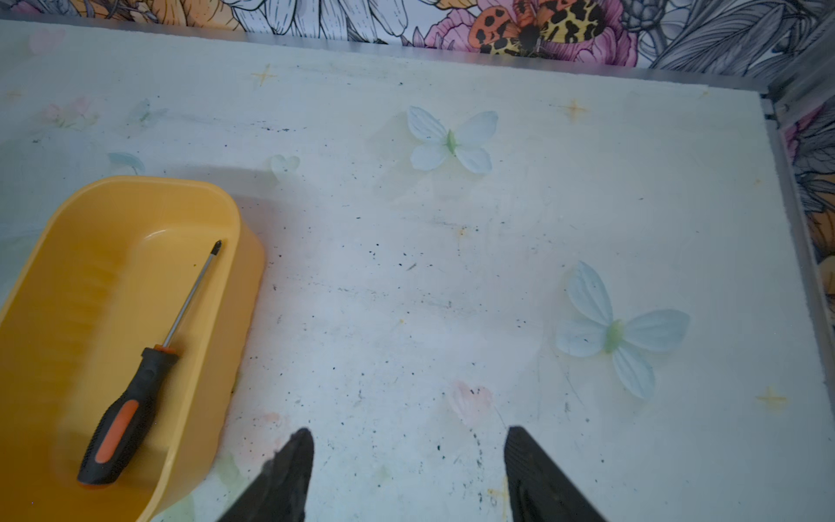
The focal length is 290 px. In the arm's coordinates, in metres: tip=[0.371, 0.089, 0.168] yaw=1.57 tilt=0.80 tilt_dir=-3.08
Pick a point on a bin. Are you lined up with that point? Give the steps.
Bin: at (68, 279)
Going straight down, the gripper lands at: (419, 401)
Error right in the image ≈ -0.290 m
Error up in the image ≈ 0.092 m
Image right, in the arm's axes = (cos(yaw), sin(yaw)) = (cos(1.57), sin(1.57)) = (0.001, 1.000)
Image up, in the arm's axes = (-sin(yaw), cos(yaw)) = (-1.000, 0.001)
Move = error right × image right + error up × image up = -0.290 × (0.001, 1.000) + 0.092 × (-1.000, 0.001) = (-0.092, -0.290) m
New position = tip + move = (0.371, 0.089) + (-0.092, -0.290) = (0.279, -0.201) m
Length of the move = √((-0.092)² + (-0.290)²) = 0.304 m
Lined up (within 0.02 m)? 0.304 ≥ 0.02, so no
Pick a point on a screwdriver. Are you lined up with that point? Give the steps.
Screwdriver: at (149, 366)
Going straight down, the gripper lands at: (419, 401)
Error right in the image ≈ -0.220 m
Error up in the image ≈ 0.027 m
Image right, in the arm's axes = (cos(yaw), sin(yaw)) = (cos(1.57), sin(1.57)) = (0.001, 1.000)
Image up, in the arm's axes = (-sin(yaw), cos(yaw)) = (-1.000, 0.001)
Move = error right × image right + error up × image up = -0.220 × (0.001, 1.000) + 0.027 × (-1.000, 0.001) = (-0.027, -0.220) m
New position = tip + move = (0.371, 0.089) + (-0.027, -0.220) = (0.344, -0.131) m
Length of the move = √((-0.027)² + (-0.220)²) = 0.222 m
Lined up (within 0.02 m)? 0.222 ≥ 0.02, so no
